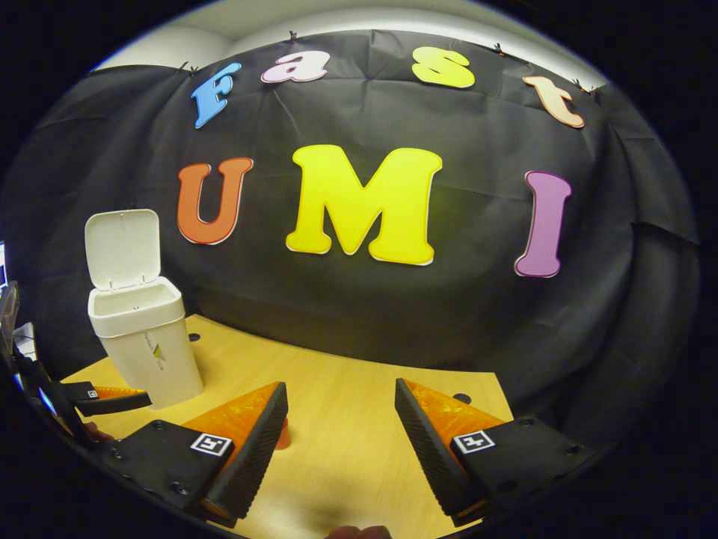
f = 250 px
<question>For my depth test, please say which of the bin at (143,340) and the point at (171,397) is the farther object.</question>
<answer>point at (171,397)</answer>
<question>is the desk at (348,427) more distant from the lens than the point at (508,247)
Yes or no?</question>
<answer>No</answer>
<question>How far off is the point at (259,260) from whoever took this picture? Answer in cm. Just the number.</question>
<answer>59.9</answer>
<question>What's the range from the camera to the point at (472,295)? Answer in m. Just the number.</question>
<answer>0.540</answer>
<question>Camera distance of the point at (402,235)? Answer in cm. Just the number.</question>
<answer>52.9</answer>
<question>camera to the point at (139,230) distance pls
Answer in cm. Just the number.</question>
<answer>37.6</answer>
